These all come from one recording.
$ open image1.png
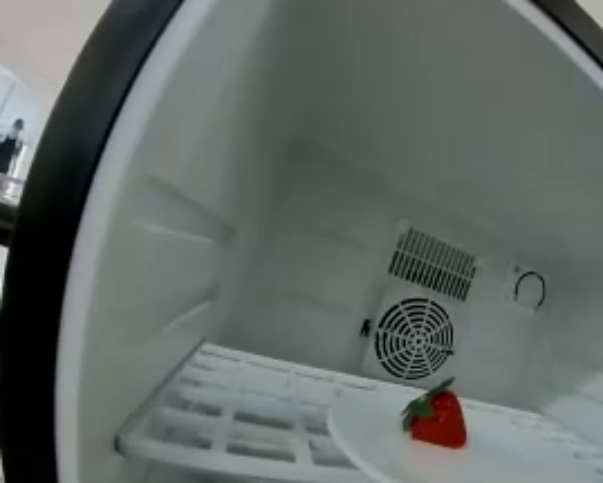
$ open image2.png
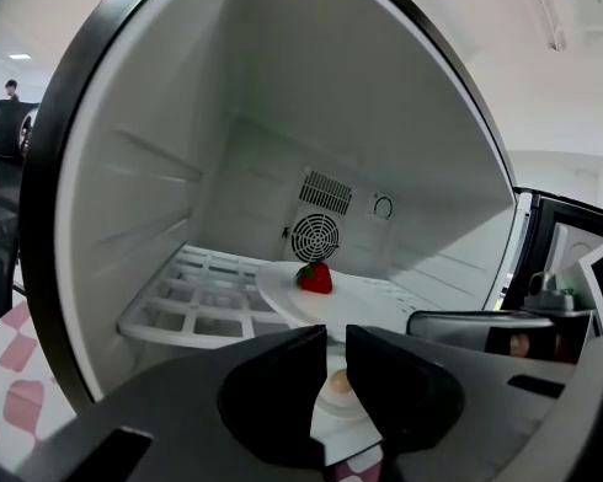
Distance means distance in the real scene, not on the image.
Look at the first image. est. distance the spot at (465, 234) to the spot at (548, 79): 8.2 inches
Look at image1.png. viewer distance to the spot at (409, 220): 12.1 inches
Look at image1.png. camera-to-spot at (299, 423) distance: 6.5 inches
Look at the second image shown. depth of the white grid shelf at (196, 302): 4.9 inches
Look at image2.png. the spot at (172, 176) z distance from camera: 4.6 inches
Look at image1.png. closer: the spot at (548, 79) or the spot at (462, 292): the spot at (548, 79)
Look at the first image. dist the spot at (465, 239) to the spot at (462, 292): 2.1 inches
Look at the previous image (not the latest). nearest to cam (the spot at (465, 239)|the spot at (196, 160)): the spot at (196, 160)
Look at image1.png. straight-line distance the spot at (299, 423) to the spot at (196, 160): 5.0 inches
